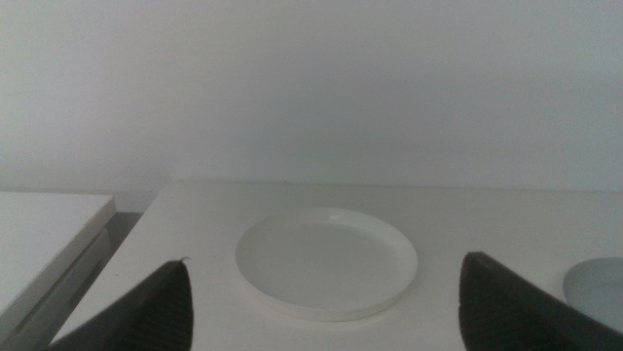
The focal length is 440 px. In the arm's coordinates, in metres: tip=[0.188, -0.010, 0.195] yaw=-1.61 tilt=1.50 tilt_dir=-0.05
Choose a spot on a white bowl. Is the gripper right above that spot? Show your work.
White bowl: pixel (326, 262)
Going straight down, the gripper lands: below the image
Error right in the image: about 0.028 m
Error up in the image: about 0.295 m
Image right, in the arm's axes = (cos(yaw), sin(yaw)) = (cos(-1.61), sin(-1.61)) = (-0.039, -0.999)
Image up, in the arm's axes = (-sin(yaw), cos(yaw)) = (0.999, -0.039)
Move = error right * image right + error up * image up = 0.028 * (-0.039, -0.999) + 0.295 * (0.999, -0.039) = (0.294, -0.039) m
Target = tip + move = (0.188, -0.010) + (0.294, -0.039) = (0.482, -0.049) m
Distance to move = sqrt(0.294^2 + (-0.039)^2) = 0.297 m
Lined up (within 0.02 m)? 0.297 >= 0.02, so no
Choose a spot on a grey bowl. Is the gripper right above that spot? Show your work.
Grey bowl: pixel (599, 287)
Going straight down, the gripper lands: below the image
Error right in the image: about 0.299 m
Error up in the image: about 0.256 m
Image right, in the arm's axes = (cos(yaw), sin(yaw)) = (cos(-1.61), sin(-1.61)) = (-0.039, -0.999)
Image up, in the arm's axes = (-sin(yaw), cos(yaw)) = (0.999, -0.039)
Move = error right * image right + error up * image up = 0.299 * (-0.039, -0.999) + 0.256 * (0.999, -0.039) = (0.244, -0.309) m
Target = tip + move = (0.188, -0.010) + (0.244, -0.309) = (0.432, -0.319) m
Distance to move = sqrt(0.244^2 + (-0.309)^2) = 0.394 m
Lined up (within 0.02 m)? 0.394 >= 0.02, so no
